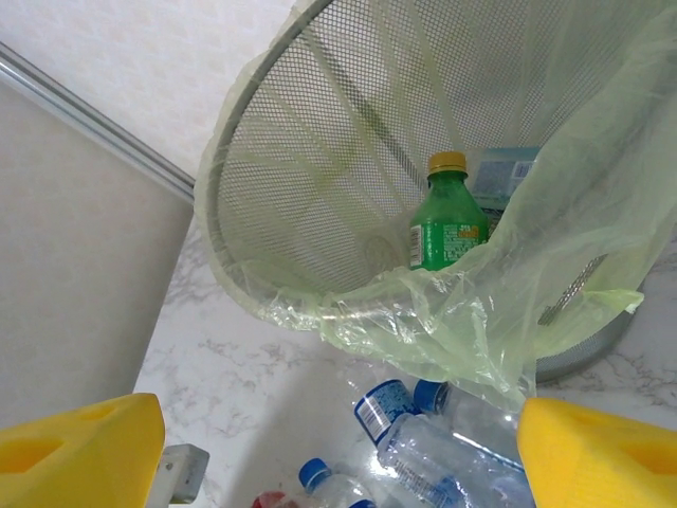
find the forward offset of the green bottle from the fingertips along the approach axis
About 22.1 cm along the axis.
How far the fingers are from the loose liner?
Estimated at 8.2 cm.
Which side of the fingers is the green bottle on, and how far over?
Roughly 8.0 cm to the right.
